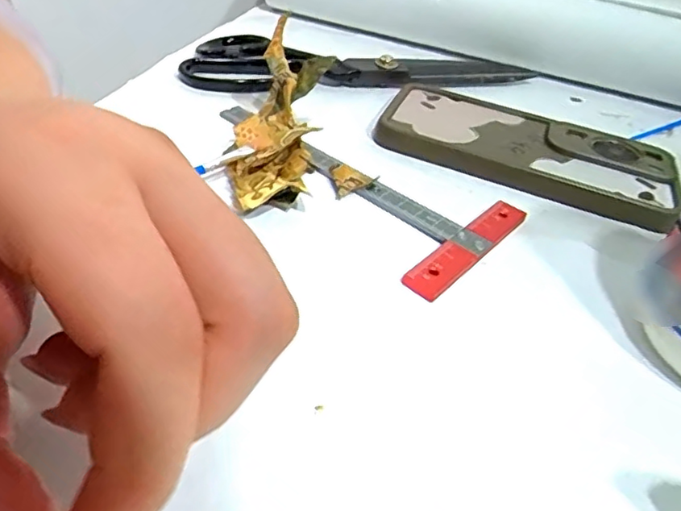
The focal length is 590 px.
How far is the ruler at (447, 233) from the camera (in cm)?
30.6
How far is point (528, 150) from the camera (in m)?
0.34
